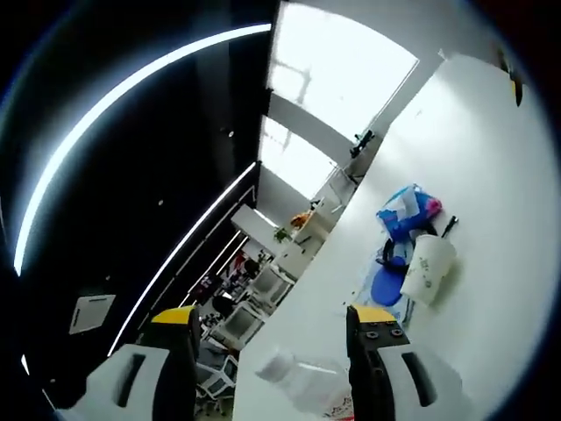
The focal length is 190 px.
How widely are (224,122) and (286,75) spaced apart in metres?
1.437

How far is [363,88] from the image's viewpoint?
1.717m

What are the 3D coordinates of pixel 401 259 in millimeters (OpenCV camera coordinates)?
(246, 74, 307)

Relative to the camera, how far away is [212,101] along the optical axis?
7.819ft

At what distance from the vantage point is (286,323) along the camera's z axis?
2.162 ft

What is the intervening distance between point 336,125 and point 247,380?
322.3 cm

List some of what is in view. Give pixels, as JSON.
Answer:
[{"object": "capped water bottle", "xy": [294, 386]}]

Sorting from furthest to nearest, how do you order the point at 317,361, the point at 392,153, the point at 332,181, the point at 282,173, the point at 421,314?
1. the point at 282,173
2. the point at 332,181
3. the point at 392,153
4. the point at 317,361
5. the point at 421,314

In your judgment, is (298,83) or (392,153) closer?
(392,153)

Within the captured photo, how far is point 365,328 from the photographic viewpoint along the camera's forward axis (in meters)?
0.072

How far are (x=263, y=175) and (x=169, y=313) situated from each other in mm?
5968

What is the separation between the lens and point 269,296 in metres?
2.669

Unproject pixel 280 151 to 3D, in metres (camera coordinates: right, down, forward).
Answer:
(0.033, -1.791, 4.481)

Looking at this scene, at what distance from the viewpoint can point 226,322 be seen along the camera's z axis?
194.9cm

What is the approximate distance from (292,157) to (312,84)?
7.152 ft

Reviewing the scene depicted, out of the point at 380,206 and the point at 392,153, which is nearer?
the point at 380,206

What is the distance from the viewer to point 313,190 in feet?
15.710

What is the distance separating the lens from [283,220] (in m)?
6.750
